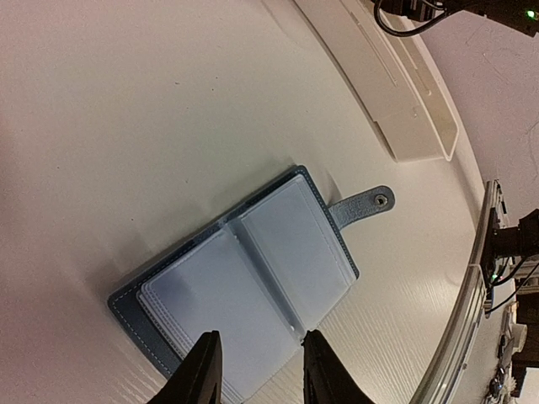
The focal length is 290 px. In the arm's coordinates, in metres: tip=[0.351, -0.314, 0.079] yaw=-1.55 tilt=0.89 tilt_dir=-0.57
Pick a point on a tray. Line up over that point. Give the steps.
Tray: at (380, 84)
Where the gripper would land: (195, 319)
Error right in the picture ≈ 0.160 m
Error up in the picture ≈ 0.200 m
Picture right, in the arm's axes = (cos(yaw), sin(yaw)) = (cos(-1.55), sin(-1.55)) = (0.021, -1.000)
Picture up, in the arm's axes = (-sin(yaw), cos(yaw)) = (1.000, 0.021)
Move = error right · picture right + error up · picture up = 0.160 · (0.021, -1.000) + 0.200 · (1.000, 0.021) = (0.203, -0.156) m
New position = tip + move = (0.351, -0.314) + (0.203, -0.156) = (0.554, -0.470) m
Distance to move = √(0.203² + (-0.156)²) = 0.256 m
Lined up before the move (within 0.02 m)? 0.256 ≥ 0.02, so no
